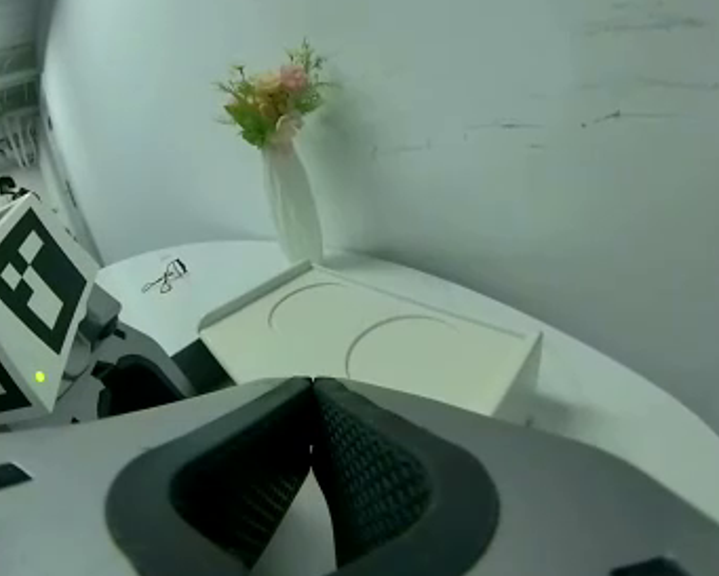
Where along the depth axis is pixel (114, 195), counting from the camera? Use a full sentence.

Along the camera's viewing axis, pixel (114, 195) is 1335 millimetres out.

Pixel (357, 49) — depth? Use a full sentence.

The z-distance from the camera to pixel (357, 49) is 353 millimetres.

Tell me which of pixel (498, 397) and pixel (431, 228) is more distant from the lens. Use a full sentence.

Between pixel (498, 397) and pixel (431, 228), the object deeper in the scene is pixel (431, 228).

